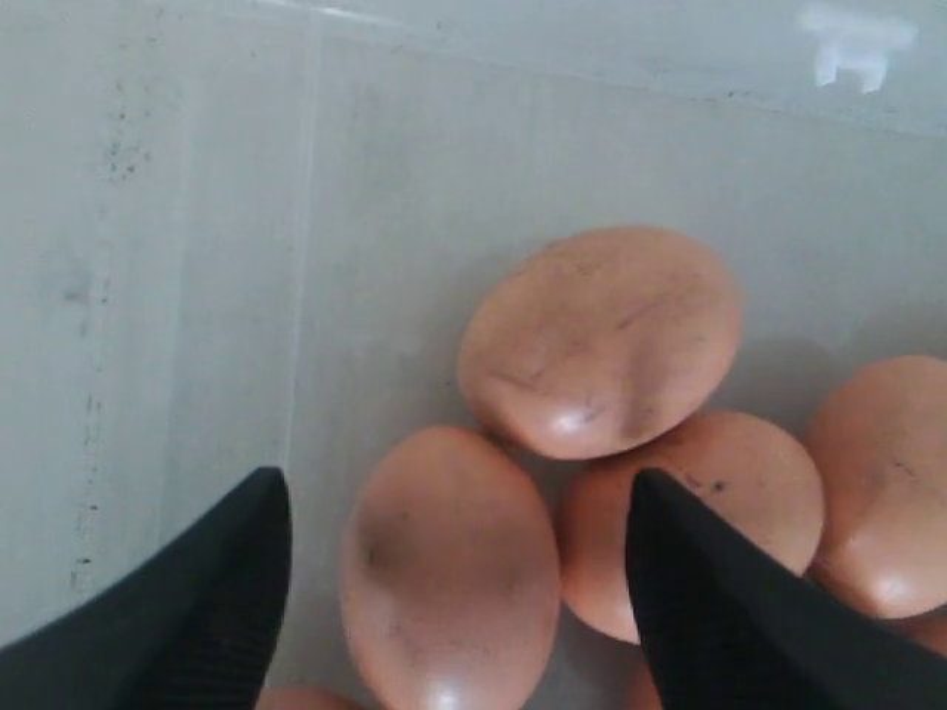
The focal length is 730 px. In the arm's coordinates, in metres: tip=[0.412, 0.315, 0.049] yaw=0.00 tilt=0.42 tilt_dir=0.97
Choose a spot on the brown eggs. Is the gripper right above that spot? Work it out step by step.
Brown eggs: pixel (452, 570)
Spot straight below the gripper: (460, 509)
Error right in the image ≈ -0.003 m
Error up in the image ≈ -0.009 m
Image right, in the arm's axes = (cos(yaw), sin(yaw)) = (cos(0.00), sin(0.00)) = (1.000, 0.000)
Image up, in the arm's axes = (-sin(yaw), cos(yaw)) = (0.000, 1.000)
Move = error right × image right + error up × image up = -0.003 × (1.000, 0.000) + (-0.009) × (0.000, 1.000) = (-0.003, -0.009) m
Target = tip + move = (0.412, 0.315) + (-0.003, -0.009) = (0.409, 0.306) m
Distance to move = √((-0.003)² + (-0.009)²) = 0.009 m
Lined up (within 0.02 m)? 0.009 < 0.02, so yes
